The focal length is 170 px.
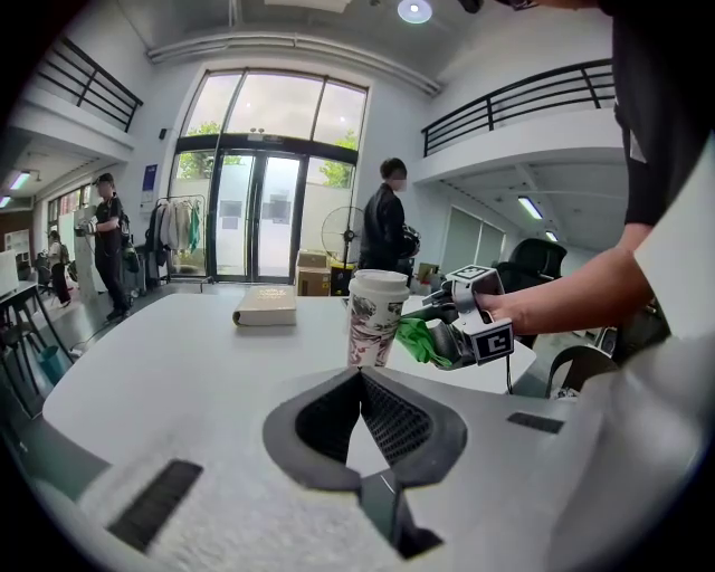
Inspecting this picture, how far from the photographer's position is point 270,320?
40.2 centimetres

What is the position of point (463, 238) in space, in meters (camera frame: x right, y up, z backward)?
(2.804, 1.226, -3.996)

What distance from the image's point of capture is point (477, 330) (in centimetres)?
17.2

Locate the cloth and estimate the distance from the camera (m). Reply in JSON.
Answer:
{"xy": [419, 339], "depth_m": 0.226}

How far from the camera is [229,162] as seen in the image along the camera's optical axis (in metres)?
2.105

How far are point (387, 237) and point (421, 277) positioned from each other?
2743mm

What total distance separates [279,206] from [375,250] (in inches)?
93.33

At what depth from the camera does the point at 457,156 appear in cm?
205.2

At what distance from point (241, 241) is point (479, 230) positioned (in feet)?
19.144

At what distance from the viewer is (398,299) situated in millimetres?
219

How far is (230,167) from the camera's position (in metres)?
2.137

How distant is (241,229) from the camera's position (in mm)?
2524

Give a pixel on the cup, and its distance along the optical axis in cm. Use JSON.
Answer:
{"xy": [374, 318], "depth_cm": 22.2}

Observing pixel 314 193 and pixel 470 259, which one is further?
pixel 470 259

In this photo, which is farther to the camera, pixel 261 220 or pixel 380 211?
pixel 261 220

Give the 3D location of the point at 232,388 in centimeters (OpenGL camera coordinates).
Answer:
(-20.0, -16.6, -20.9)

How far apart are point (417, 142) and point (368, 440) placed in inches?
172.72

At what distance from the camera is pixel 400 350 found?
37.9cm

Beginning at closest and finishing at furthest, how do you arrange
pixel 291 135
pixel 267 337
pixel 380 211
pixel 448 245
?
pixel 267 337 < pixel 380 211 < pixel 291 135 < pixel 448 245
